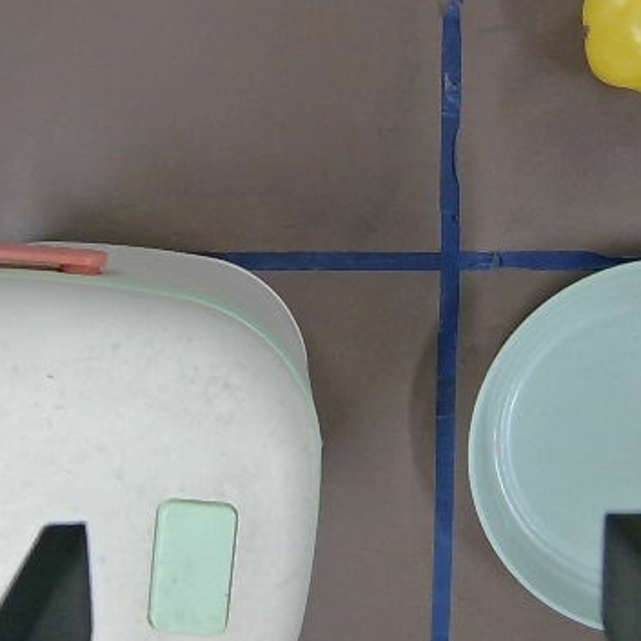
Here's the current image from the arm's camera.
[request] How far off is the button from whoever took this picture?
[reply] 10.6 in
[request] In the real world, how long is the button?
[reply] 1.7 in
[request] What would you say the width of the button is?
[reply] 1.0 in
